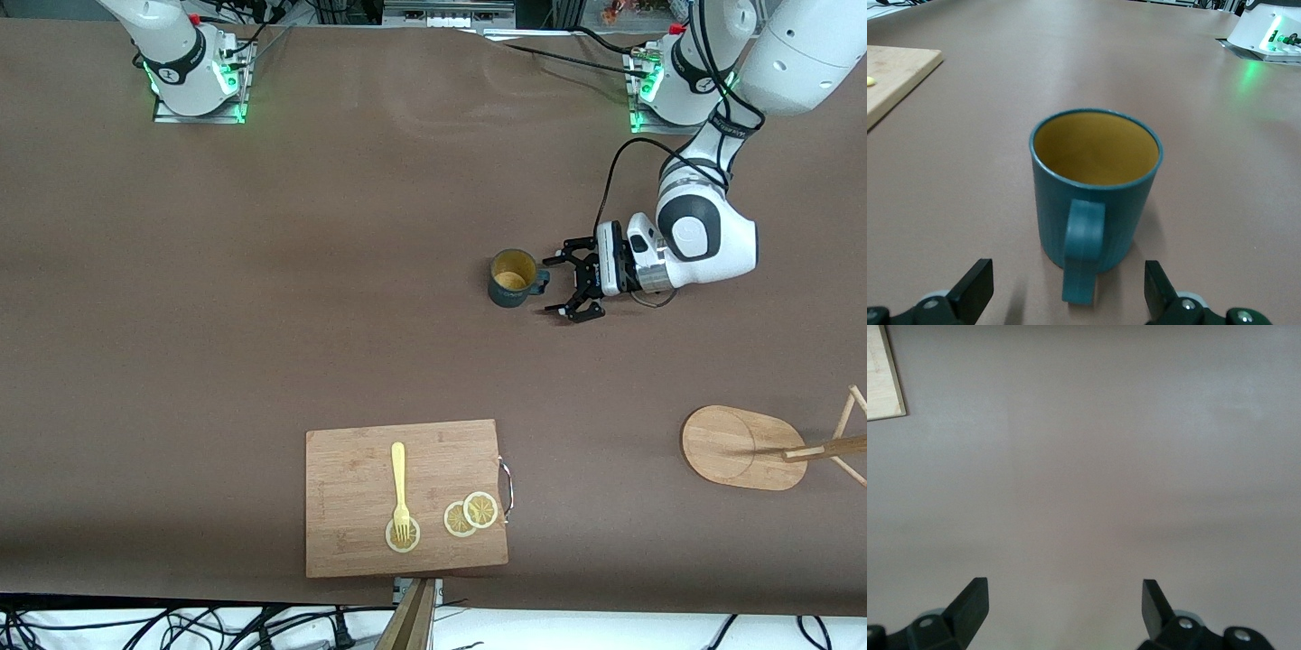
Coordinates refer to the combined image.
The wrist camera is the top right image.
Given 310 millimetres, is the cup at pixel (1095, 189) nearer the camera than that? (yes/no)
yes
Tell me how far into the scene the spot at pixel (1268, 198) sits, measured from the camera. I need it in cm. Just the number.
26.7
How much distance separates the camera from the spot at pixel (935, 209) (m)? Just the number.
0.222
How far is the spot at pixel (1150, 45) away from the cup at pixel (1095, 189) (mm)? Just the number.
646
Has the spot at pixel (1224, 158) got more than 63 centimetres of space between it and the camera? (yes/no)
no
